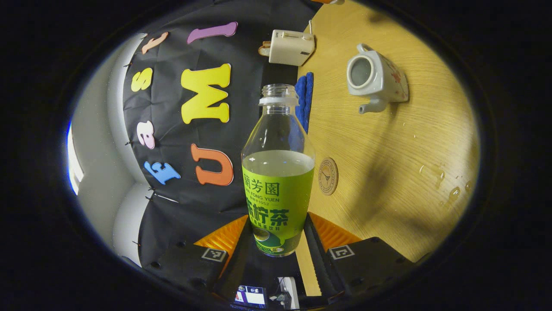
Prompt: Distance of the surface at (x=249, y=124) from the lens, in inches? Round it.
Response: That's 25in.

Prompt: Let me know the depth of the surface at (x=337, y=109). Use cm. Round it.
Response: Roughly 26cm from the viewpoint.

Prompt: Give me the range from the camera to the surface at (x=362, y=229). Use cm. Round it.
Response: 16cm from the camera.

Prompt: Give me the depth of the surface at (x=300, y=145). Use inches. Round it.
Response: It's about 4in away.

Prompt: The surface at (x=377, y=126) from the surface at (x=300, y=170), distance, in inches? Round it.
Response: Looks like 6in.

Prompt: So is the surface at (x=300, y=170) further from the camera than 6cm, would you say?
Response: yep

